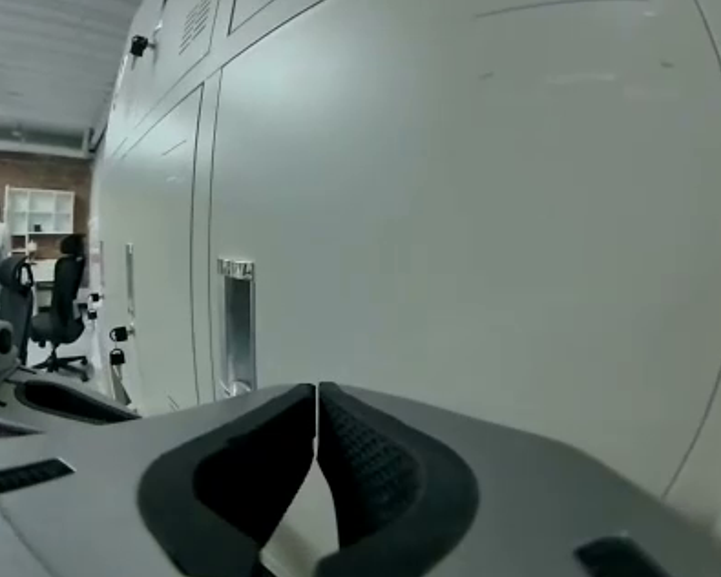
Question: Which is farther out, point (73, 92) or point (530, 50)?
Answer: point (73, 92)

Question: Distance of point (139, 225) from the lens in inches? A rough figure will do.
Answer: 11 in

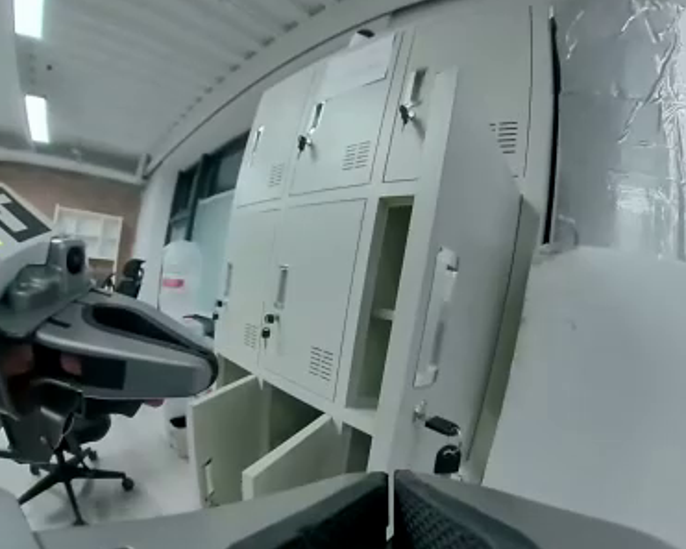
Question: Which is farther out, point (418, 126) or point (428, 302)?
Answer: point (418, 126)

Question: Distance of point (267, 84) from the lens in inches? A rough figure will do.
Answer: 83 in

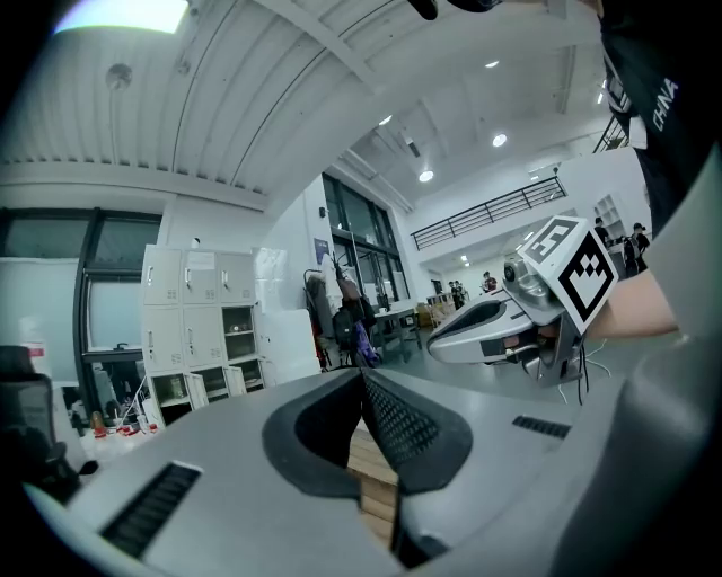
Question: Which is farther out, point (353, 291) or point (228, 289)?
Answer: point (353, 291)

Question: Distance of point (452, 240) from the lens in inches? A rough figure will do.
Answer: 240 in

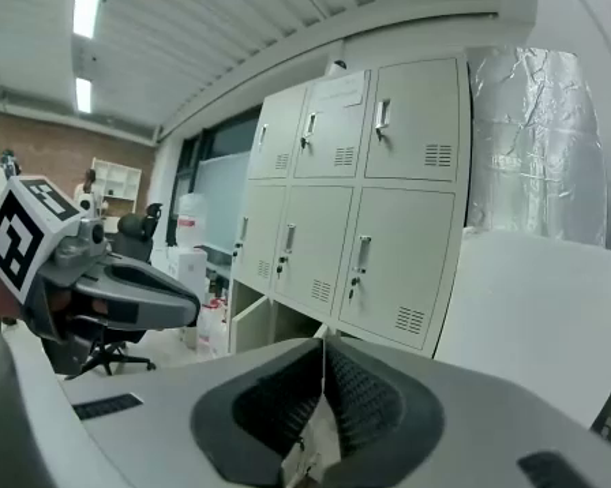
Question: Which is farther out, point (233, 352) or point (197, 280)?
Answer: point (197, 280)

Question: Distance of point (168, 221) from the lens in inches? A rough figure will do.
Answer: 154 in

